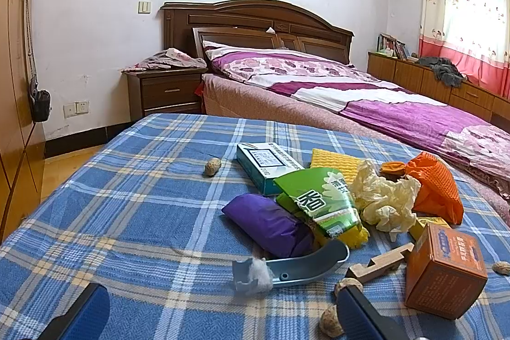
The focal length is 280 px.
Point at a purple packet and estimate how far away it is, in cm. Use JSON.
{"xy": [269, 224], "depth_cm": 19.3}
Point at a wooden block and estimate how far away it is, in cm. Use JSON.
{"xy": [379, 265], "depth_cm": 17.5}
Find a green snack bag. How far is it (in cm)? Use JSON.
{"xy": [319, 201], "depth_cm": 18.1}
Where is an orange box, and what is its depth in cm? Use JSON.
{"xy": [445, 270], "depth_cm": 12.9}
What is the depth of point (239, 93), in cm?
138.5
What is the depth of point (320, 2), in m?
2.157
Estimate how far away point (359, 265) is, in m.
0.175
